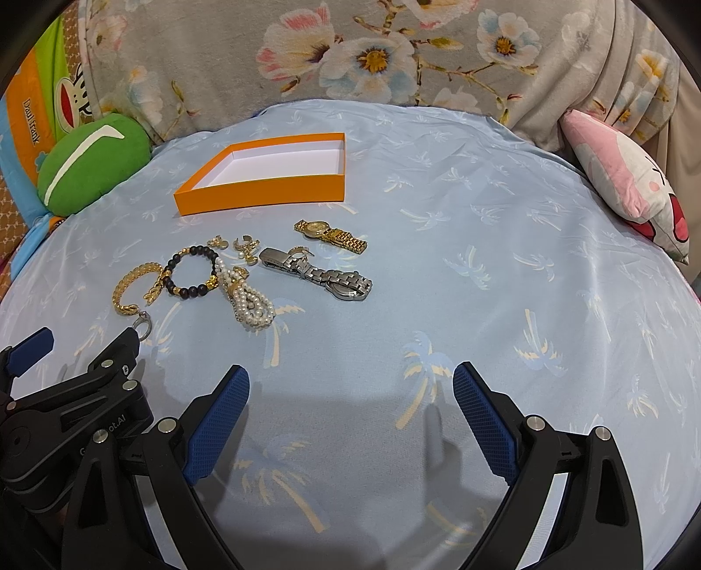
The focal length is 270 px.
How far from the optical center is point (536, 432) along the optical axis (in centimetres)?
6.2

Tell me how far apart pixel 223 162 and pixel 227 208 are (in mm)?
169

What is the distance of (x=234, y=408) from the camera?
9.6cm

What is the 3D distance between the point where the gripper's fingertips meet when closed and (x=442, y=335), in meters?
0.064

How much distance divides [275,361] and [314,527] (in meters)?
0.094

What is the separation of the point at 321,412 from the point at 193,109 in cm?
72.8

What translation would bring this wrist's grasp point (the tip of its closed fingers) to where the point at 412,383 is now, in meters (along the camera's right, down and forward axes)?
(0.031, 0.011, 0.010)

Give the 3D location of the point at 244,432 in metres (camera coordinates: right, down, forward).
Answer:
(-0.055, 0.070, 0.118)

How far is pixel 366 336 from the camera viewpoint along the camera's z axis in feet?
0.528

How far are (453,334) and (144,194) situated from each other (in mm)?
515

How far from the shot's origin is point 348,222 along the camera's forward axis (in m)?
0.250

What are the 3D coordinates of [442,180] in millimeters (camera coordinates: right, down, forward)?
(118, -150, 321)

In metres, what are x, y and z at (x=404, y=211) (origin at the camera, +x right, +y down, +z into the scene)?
(0.053, -0.085, 0.265)

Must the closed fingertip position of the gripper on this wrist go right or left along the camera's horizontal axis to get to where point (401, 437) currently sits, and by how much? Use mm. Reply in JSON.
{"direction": "right", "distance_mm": 23}

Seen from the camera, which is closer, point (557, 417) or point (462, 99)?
point (557, 417)

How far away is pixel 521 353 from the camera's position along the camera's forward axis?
147 mm

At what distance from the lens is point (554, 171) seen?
0.423 meters

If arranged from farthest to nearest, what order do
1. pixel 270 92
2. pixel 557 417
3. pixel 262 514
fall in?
pixel 270 92, pixel 557 417, pixel 262 514

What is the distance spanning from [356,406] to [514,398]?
9.0 centimetres

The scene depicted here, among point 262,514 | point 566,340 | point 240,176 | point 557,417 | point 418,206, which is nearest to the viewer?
point 262,514

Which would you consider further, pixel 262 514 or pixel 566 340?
pixel 566 340

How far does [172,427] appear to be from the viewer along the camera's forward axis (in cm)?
6.4

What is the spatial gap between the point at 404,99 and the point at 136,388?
27.26 inches

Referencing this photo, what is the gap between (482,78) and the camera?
42.3 cm

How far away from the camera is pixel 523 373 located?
5.42 inches

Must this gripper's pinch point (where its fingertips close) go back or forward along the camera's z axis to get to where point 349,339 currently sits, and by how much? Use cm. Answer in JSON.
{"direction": "forward", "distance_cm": 3.1}

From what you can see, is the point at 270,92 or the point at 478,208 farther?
the point at 270,92
